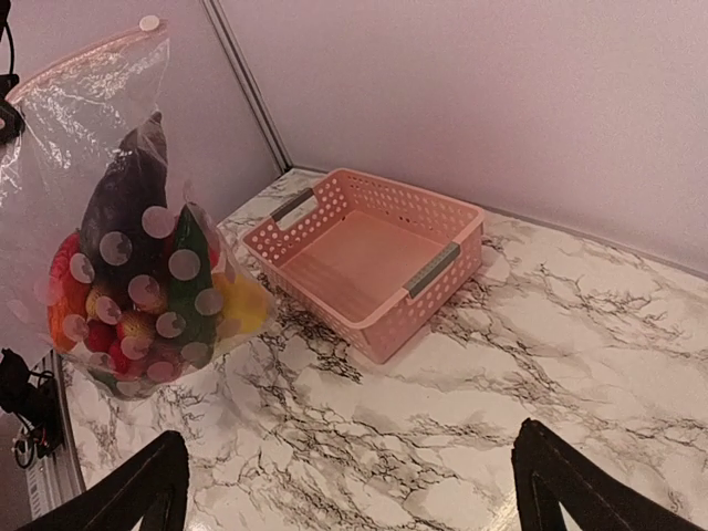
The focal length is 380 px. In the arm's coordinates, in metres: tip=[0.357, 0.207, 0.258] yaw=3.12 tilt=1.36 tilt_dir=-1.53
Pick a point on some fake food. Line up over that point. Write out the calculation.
Fake food: pixel (133, 300)
Spot straight below the gripper: below the picture
Offset right in the picture ≈ -0.186 m
Offset up in the picture ≈ 0.150 m
Picture right, in the arm's axes = (cos(yaw), sin(yaw)) = (cos(3.12), sin(3.12)) = (-1.000, 0.022)
Picture up, in the arm's axes = (-sin(yaw), cos(yaw)) = (-0.022, -1.000)
Move = offset right × picture right + offset up × picture up = -0.186 × (-1.000, 0.022) + 0.150 × (-0.022, -1.000) = (0.183, -0.154) m
New position = tip + move = (0.357, 0.207) + (0.183, -0.154) = (0.540, 0.053) m
Distance to move = √(0.183² + (-0.154)²) = 0.239 m
Lined up before moving (within 0.02 m)? 0.239 ≥ 0.02, so no
